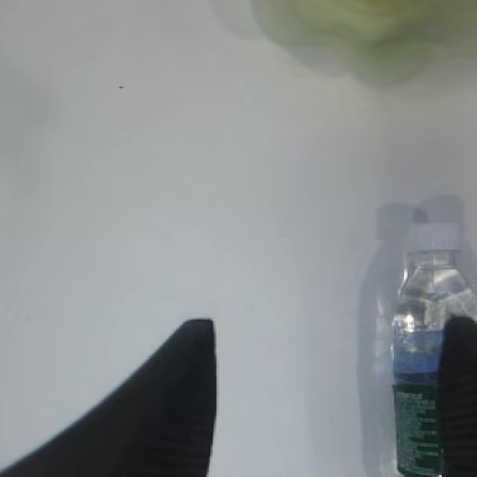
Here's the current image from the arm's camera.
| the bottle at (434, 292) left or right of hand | Right |
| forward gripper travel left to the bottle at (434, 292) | 23.2 centimetres |
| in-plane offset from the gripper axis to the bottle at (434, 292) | Right 6.8 centimetres, down 11.2 centimetres |
